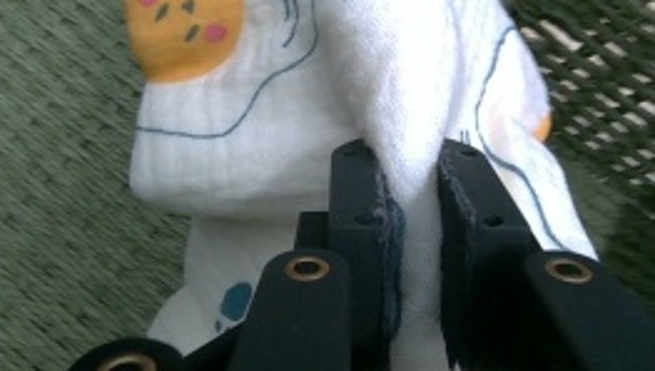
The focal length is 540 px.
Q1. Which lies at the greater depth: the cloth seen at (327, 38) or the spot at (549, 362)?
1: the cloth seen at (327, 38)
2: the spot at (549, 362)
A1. 1: the cloth seen at (327, 38)

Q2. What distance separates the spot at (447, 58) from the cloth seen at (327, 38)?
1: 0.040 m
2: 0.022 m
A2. 2: 0.022 m

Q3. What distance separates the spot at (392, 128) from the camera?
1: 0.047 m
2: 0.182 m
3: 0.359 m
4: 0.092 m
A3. 4: 0.092 m

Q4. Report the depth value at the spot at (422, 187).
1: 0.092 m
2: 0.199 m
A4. 1: 0.092 m

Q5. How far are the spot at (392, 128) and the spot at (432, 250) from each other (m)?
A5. 0.022 m

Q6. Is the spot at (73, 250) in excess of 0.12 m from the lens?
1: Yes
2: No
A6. 1: Yes

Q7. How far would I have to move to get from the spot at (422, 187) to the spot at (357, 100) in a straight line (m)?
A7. 0.020 m

